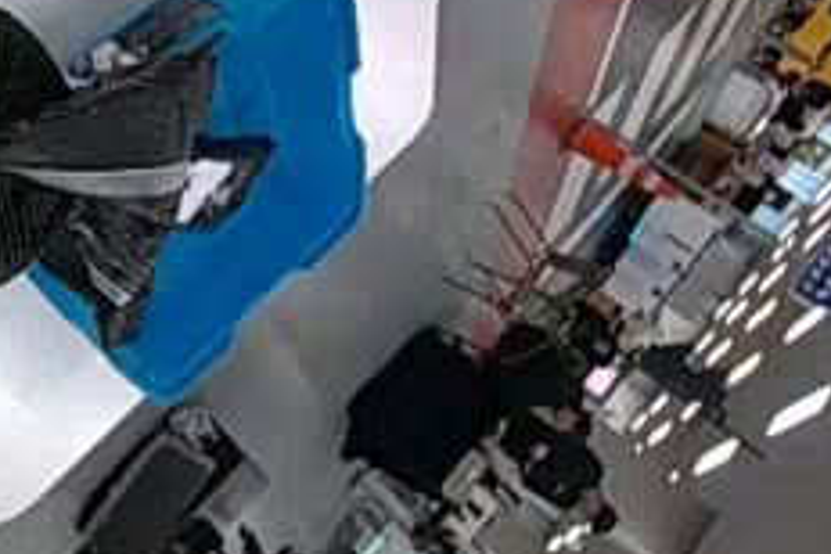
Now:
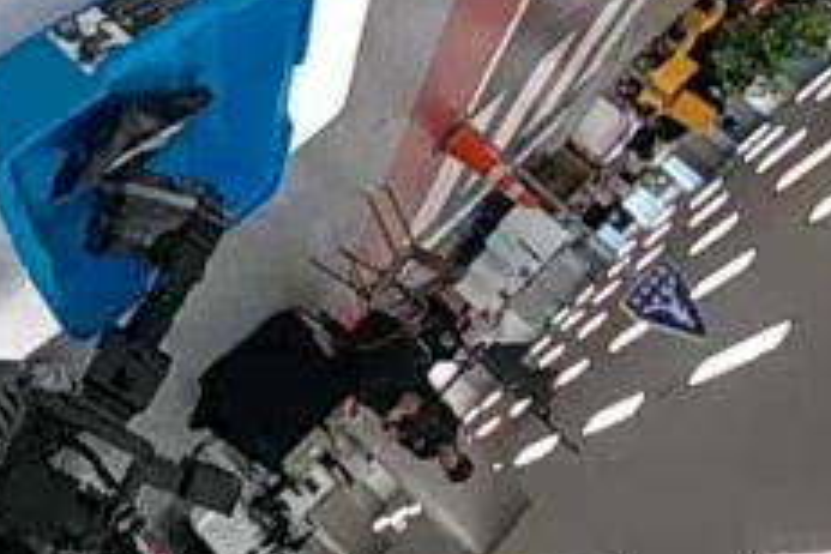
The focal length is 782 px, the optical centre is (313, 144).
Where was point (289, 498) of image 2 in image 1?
[454, 523]
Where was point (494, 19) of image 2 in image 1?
[603, 4]
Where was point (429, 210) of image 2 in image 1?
[562, 212]
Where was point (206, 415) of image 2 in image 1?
[359, 444]
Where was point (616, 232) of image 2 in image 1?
[775, 212]
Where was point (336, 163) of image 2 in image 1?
[451, 176]
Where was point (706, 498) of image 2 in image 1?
out of view
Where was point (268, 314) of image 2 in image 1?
[408, 335]
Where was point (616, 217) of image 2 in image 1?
[773, 197]
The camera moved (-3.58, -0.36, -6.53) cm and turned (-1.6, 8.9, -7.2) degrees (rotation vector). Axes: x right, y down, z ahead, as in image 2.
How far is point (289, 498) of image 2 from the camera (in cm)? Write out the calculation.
In image 1: (454, 523)
Lens distortion: small
Without the rotation = (454, 523) rotated by (1.6, -8.9, 7.2) degrees = (284, 499)
Disparity in x = 284 - 289 = -5 px, too small to triangulate
Depth ≈ 714.4 cm
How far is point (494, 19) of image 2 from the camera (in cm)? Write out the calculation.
In image 1: (603, 4)
Lens distortion: small
Without the rotation = (603, 4) rotated by (1.6, -8.9, 7.2) degrees = (488, 17)
Disparity in x = 488 - 494 = -6 px, too small to triangulate
Depth ≈ 419.6 cm
